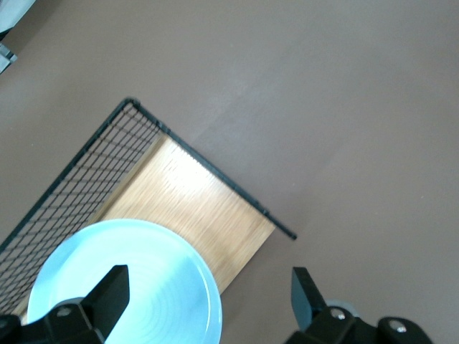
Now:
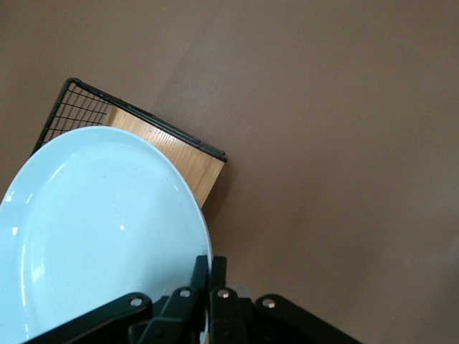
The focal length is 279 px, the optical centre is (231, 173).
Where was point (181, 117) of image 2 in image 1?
[223, 159]
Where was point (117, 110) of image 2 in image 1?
[165, 142]
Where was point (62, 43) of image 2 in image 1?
[118, 59]
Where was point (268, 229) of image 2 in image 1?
hidden
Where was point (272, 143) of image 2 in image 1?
[317, 208]
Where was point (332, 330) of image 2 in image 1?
on the gripper
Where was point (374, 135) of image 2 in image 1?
[436, 222]
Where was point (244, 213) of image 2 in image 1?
[270, 281]
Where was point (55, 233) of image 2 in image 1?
hidden
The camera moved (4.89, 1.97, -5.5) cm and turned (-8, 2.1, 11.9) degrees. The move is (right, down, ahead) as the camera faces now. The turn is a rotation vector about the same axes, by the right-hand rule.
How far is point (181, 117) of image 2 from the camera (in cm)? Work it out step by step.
Same point in image 1: (223, 159)
Lens distortion: small
Without the rotation = (223, 159) rotated by (8, -2.1, -11.9) degrees = (206, 123)
Parallax in x = 206 - 181 = 25 px
Pixels from centre = 206 - 231 = -25 px
Depth = (focal length * move right - pixels from centre * move ahead) / parallax = (279 * 4.89 - (-25) * (-5.5)) / 25 = (1364.31 - 137.5) / 25 = 1226.81 / 25 = 49.1 cm
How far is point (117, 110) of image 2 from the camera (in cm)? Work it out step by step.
Same point in image 1: (165, 142)
Lens distortion: small
Without the rotation = (165, 142) rotated by (8, -2.1, -11.9) degrees = (143, 117)
Parallax in x = 143 - 117 = 26 px
Pixels from centre = 143 - 231 = -88 px
Depth = (focal length * move right - pixels from centre * move ahead) / parallax = (279 * 4.89 - (-88) * (-5.5)) / 26 = (1364.31 - 484) / 26 = 880.31 / 26 = 33.9 cm
